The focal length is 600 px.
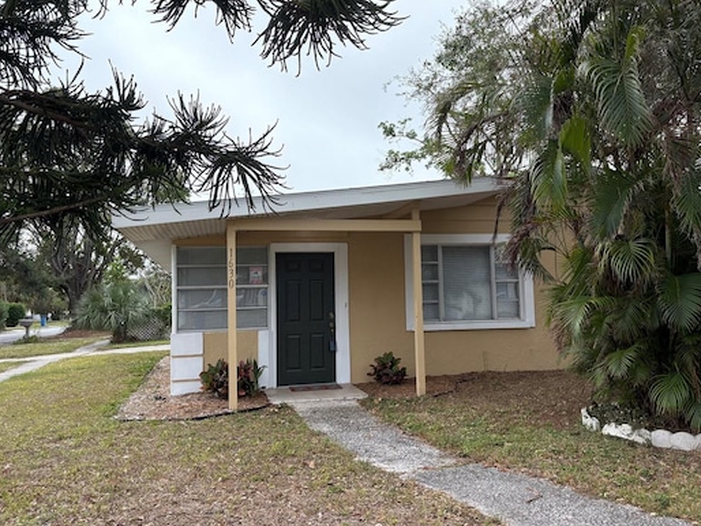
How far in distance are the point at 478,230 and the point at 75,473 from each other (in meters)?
6.54

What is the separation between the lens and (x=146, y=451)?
5720 mm

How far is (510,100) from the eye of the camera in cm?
651

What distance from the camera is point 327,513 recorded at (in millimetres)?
3973

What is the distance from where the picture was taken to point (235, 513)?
4031 mm

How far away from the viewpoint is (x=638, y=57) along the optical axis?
499 centimetres

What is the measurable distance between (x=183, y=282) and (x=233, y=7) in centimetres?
607

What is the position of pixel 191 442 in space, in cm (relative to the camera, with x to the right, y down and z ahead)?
(-156, 176, 602)

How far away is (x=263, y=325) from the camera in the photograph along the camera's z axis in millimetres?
8830

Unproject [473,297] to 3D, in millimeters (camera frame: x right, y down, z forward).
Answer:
(1983, 556, 9565)

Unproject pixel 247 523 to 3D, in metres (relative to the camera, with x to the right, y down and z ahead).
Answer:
(-0.64, 1.63, 3.83)

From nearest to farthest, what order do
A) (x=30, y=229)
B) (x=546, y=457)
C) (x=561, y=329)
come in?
(x=30, y=229) → (x=546, y=457) → (x=561, y=329)

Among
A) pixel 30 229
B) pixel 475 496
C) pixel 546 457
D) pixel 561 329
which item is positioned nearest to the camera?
pixel 30 229

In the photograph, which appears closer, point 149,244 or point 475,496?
point 475,496

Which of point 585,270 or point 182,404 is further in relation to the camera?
point 182,404

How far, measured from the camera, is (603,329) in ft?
18.2

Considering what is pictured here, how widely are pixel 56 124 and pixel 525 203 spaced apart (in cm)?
463

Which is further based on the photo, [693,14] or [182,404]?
[182,404]

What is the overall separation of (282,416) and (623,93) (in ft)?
16.3

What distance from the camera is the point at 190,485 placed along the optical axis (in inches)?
183

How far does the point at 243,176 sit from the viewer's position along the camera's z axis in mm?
2929

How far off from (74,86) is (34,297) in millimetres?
44285

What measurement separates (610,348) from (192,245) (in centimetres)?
561
